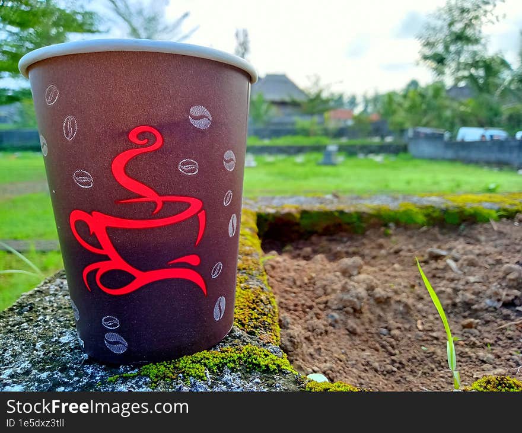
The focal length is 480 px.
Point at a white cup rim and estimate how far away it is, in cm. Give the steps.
Location: (134, 47)
Endpoints: (27, 53), (253, 67)
Size in the image = sqrt((253 - 27)^2 + (67 - 53)^2) = 226 px
Actual size ≈ 6.9 cm
Distance = focal length * actual size / size in the image = 480 * 6.9 / 226 = 14.7 cm
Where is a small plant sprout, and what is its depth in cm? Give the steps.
Location: (446, 327)
Endpoints: (416, 258), (459, 389)
Size in the image = sqrt((459 - 416)^2 + (389 - 258)^2) = 138 px
Actual size ≈ 4.6 cm
Distance = focal length * actual size / size in the image = 480 * 4.6 / 138 = 16.0 cm
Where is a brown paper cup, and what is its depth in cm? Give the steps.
Location: (145, 189)
Endpoints: (131, 40), (159, 357)
Size in the image = sqrt((159 - 131)^2 + (357 - 40)^2) = 318 px
Actual size ≈ 10.4 cm
Distance = focal length * actual size / size in the image = 480 * 10.4 / 318 = 15.7 cm
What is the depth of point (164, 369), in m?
0.161
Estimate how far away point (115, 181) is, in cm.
15.0
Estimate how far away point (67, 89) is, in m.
0.149
